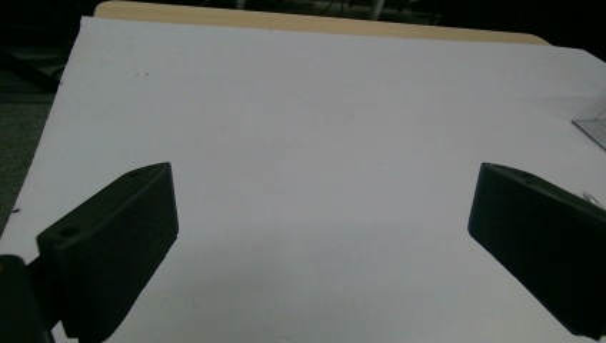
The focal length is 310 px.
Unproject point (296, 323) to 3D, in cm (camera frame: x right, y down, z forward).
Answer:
(-0.4, 8.4, 17.1)

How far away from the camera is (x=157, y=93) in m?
0.272

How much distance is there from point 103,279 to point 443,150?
296mm

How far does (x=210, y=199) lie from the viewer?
212 millimetres

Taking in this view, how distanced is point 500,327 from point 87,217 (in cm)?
22.9

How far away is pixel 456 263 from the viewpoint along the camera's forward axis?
0.711 feet

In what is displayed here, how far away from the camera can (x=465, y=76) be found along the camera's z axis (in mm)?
407

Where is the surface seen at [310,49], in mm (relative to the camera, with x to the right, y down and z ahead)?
(9, -148, 375)

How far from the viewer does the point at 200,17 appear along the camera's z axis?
41.1cm

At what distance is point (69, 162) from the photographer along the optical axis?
20.9 centimetres

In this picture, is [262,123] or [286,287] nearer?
[286,287]

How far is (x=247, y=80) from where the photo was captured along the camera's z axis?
1.016 ft

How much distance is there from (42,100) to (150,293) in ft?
4.238

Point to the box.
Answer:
[592,122]

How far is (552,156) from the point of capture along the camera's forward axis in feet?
1.064

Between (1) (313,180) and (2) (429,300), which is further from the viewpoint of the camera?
(1) (313,180)

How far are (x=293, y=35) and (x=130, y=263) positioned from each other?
1.238 feet

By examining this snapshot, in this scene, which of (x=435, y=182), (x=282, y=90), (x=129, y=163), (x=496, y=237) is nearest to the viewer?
(x=496, y=237)
